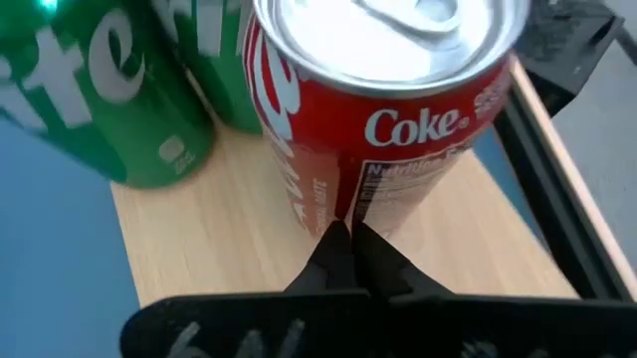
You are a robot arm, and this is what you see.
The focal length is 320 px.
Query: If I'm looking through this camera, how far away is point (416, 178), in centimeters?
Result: About 8.2 centimeters.
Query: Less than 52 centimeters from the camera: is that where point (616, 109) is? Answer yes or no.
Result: No.
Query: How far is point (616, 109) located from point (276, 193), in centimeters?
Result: The distance is about 156.4 centimeters.
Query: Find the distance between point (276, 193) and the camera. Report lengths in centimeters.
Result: 17.7 centimeters from the camera.
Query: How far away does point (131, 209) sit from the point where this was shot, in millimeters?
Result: It's about 175 millimeters away.
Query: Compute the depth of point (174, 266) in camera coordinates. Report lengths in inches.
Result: It's about 6.4 inches away.
